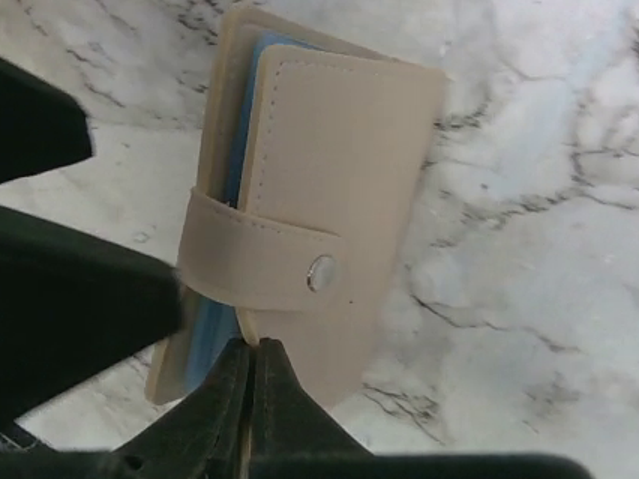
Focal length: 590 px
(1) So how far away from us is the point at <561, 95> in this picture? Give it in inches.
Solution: About 7.0 inches.
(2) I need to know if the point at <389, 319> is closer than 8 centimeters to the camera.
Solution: No.
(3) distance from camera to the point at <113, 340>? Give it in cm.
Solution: About 8.4 centimeters.
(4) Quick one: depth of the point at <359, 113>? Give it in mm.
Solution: About 147 millimeters.
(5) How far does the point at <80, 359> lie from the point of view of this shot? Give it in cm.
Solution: About 8.2 centimeters.
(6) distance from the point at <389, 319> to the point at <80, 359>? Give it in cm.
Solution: About 13.5 centimeters.
